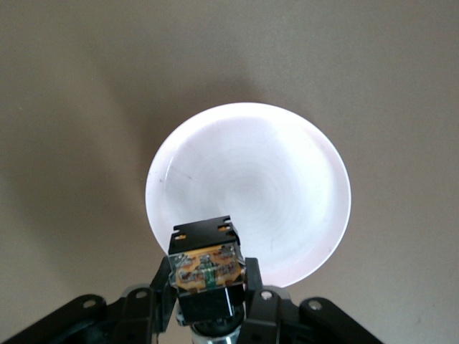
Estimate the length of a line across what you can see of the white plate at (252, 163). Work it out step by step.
Actual span ≈ 18.1 cm
Edge pixels: (154, 157), (348, 220)
Apparent span = √((348 - 154)² + (220 - 157)²) = 204 px
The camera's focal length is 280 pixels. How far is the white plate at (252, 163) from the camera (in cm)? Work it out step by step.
Distance = focal length · actual span / apparent span = 280 · 18.1 / 204 = 24.8 cm
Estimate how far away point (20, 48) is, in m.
0.24
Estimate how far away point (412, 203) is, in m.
0.26
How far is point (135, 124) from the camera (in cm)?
25.3
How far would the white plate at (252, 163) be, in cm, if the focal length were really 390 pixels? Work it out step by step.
Distance = focal length · actual span / apparent span = 390 · 18.1 / 204 = 34.6 cm
